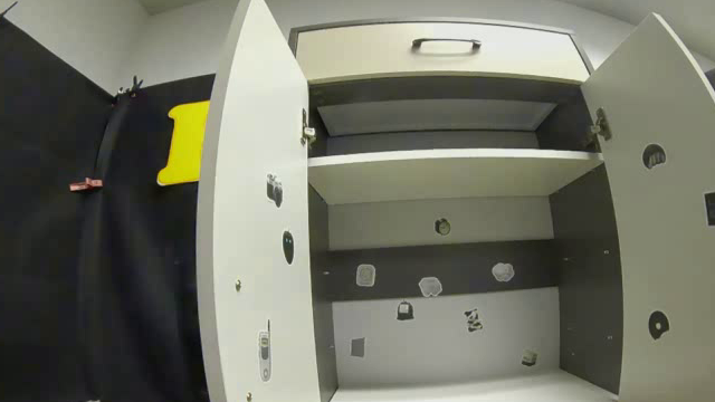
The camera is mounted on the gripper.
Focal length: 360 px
**Compare the open shoe cabinet located at column 447, row 310 with point column 301, row 328: which one is closer to the camera?**
point column 301, row 328

**In three-dimensional space, how far apart are point column 553, row 154 and the open shoe cabinet located at column 447, row 310, in cm? Digits only.**
39.9

**When you look at this picture and think about how far things are from the camera, which would you say is nearer, point column 329, row 17 or point column 242, row 127?**
point column 242, row 127

**distance point column 242, row 127 and point column 171, row 70
Answer in cm. Digits only.**
105.6

**Depth check: which is nearer the camera, point column 553, row 154 or point column 447, row 5?**
point column 553, row 154

